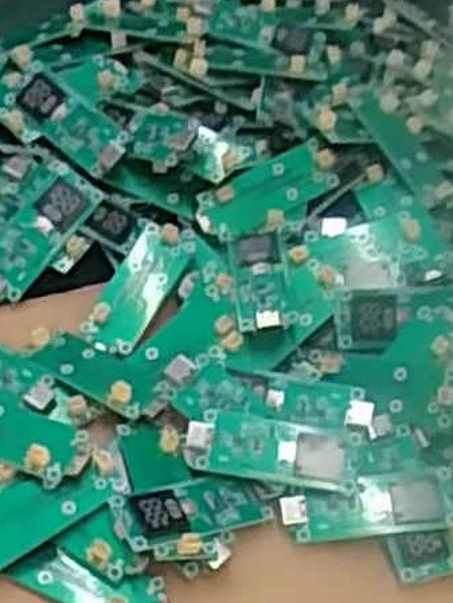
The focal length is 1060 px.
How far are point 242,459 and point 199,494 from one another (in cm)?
1.7

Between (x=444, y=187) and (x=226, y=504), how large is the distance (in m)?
0.149

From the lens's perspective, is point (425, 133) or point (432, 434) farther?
point (425, 133)

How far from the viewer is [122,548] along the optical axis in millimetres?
289

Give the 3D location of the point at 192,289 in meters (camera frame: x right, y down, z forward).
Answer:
(-0.011, -0.004, 0.348)

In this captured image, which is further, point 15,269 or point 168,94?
point 168,94

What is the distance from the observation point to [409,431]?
326mm

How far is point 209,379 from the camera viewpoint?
328 mm

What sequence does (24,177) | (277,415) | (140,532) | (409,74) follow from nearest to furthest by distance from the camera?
(140,532), (277,415), (24,177), (409,74)

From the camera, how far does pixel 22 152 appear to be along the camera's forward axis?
37.8cm

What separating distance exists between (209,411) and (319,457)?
0.036m

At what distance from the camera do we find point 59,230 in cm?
35.7

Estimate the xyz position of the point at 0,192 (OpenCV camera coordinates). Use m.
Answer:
(-0.076, -0.036, 0.364)

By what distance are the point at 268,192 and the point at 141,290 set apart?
0.058 m

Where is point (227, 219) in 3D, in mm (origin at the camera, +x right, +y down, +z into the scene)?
(0, -28, 369)

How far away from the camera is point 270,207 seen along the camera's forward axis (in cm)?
37.2

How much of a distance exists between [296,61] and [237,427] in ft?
0.528

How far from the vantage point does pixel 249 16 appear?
1.421 feet

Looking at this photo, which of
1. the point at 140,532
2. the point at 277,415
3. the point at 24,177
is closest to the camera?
the point at 140,532

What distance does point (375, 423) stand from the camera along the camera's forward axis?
323mm

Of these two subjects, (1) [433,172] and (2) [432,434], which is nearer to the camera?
(2) [432,434]

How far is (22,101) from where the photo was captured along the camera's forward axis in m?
0.384

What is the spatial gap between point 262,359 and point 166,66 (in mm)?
135
